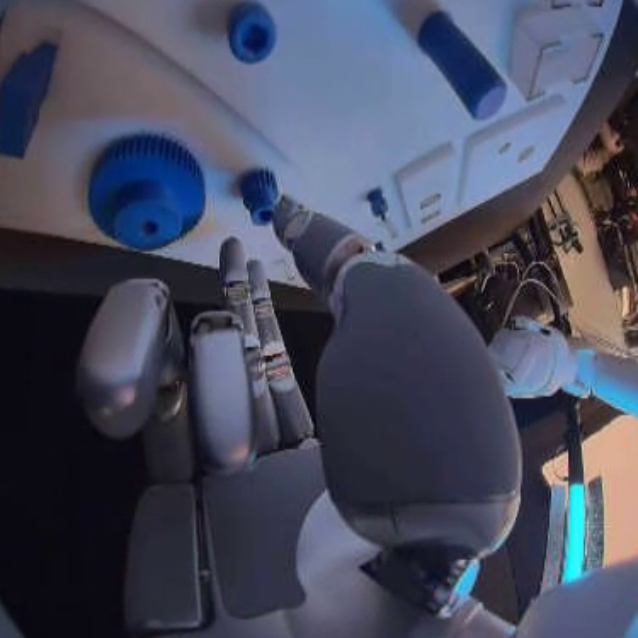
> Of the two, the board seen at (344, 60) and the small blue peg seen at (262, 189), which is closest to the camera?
the board
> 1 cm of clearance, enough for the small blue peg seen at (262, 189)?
no
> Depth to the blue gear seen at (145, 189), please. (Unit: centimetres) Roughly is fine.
~8 cm
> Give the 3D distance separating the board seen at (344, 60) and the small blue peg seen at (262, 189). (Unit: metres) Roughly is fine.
~0.07 m
